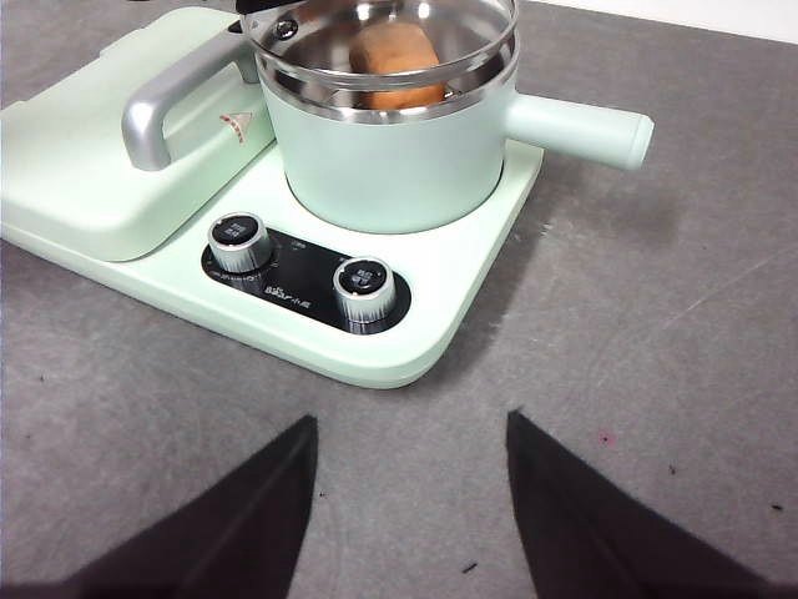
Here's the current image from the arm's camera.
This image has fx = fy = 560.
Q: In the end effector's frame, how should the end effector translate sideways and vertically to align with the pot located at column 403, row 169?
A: left 4 millimeters and up 25 millimeters
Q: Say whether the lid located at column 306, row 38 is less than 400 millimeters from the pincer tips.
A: yes
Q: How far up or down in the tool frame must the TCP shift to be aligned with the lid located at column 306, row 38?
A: up 96 millimeters
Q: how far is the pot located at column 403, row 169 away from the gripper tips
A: about 219 millimeters
